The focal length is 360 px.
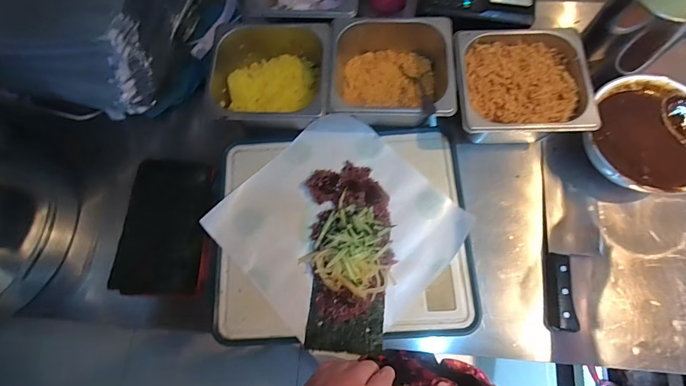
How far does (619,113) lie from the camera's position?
535mm

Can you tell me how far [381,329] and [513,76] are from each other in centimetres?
39.8

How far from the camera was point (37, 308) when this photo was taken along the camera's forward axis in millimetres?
540

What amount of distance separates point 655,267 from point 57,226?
87.0cm

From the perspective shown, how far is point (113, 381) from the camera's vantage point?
1198 millimetres

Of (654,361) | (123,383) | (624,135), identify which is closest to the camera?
(654,361)

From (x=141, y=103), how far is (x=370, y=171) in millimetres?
360

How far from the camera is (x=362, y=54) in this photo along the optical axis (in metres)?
0.586

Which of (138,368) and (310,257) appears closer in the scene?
(310,257)

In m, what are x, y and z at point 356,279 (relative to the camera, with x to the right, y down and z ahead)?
(0.018, 0.115, 0.474)

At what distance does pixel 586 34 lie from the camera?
1.825 feet

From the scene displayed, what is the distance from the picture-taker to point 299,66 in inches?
22.80

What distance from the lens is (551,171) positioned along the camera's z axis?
56.1 cm

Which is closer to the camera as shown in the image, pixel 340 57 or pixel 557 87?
pixel 557 87

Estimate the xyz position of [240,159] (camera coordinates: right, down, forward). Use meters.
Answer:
(-0.164, -0.054, 0.573)

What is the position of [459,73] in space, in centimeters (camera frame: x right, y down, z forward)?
(16.2, -16.7, 50.2)

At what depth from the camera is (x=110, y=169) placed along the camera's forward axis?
621 millimetres

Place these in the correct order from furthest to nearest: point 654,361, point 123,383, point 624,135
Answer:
point 123,383
point 624,135
point 654,361

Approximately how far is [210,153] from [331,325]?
432mm

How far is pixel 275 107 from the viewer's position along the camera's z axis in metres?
0.551

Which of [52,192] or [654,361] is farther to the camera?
[52,192]

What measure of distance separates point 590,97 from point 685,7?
149 mm

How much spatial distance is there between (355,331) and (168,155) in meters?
0.466
